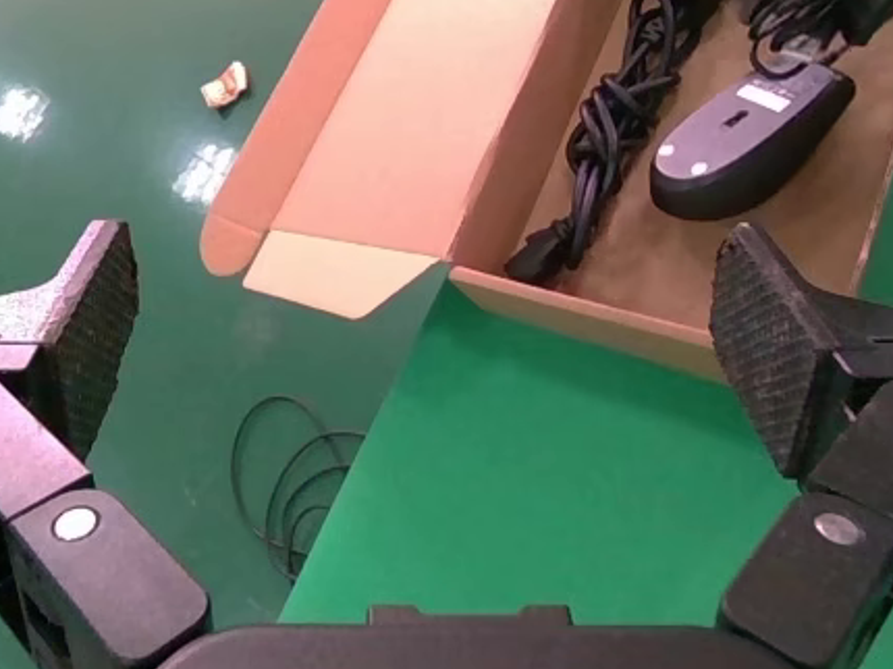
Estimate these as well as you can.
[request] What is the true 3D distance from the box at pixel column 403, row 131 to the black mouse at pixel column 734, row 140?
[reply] 19.5 cm.
